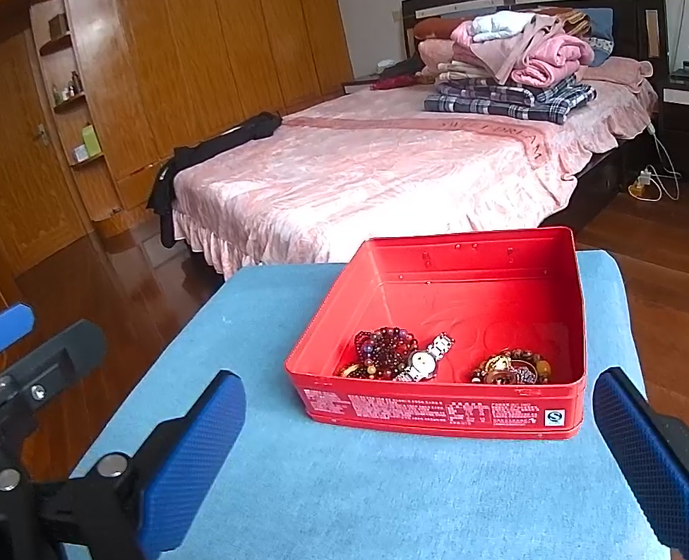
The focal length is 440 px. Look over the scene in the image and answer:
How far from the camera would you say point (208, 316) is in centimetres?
60.9

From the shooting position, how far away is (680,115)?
1.365m

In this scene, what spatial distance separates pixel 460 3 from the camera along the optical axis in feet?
7.826

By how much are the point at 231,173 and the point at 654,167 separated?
71.42 inches

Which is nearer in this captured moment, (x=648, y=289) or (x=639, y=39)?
(x=648, y=289)

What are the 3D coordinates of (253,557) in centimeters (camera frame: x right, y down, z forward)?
(-8.0, 21.6, 28.5)

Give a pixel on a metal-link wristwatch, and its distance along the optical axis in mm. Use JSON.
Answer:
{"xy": [430, 358], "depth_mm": 408}

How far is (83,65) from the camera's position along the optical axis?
2.407 m

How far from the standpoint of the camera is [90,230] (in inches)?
126.56

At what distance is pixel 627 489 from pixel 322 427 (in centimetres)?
26.4

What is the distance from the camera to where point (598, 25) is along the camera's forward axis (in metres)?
1.645

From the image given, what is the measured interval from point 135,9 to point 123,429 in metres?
3.190

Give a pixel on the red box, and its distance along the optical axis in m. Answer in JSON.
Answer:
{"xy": [440, 407], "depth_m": 0.316}

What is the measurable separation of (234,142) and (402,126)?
2.873 ft

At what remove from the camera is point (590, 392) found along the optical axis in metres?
0.320

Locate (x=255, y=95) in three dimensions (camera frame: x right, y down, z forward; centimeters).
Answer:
(-76.9, -147.7, 328.5)

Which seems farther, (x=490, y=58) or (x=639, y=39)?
(x=639, y=39)

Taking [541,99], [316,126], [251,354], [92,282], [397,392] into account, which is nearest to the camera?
[397,392]

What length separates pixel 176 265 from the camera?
91.94 inches
